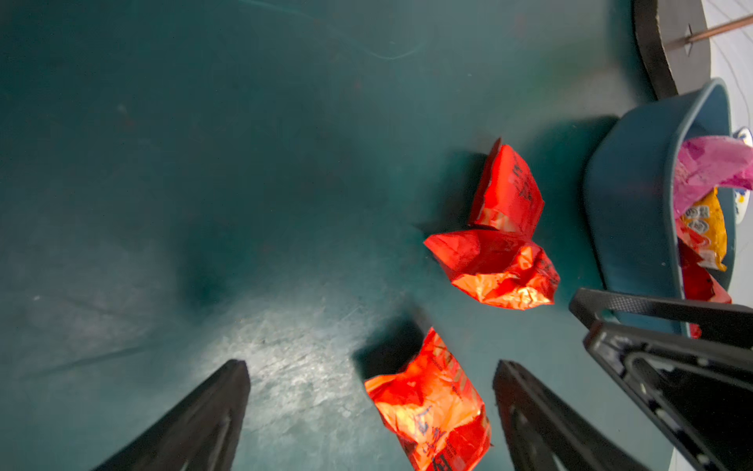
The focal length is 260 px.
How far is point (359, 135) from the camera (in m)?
0.15
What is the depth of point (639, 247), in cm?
23.2
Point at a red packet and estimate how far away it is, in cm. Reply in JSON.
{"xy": [495, 265], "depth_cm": 15.0}
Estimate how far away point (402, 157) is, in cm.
16.2
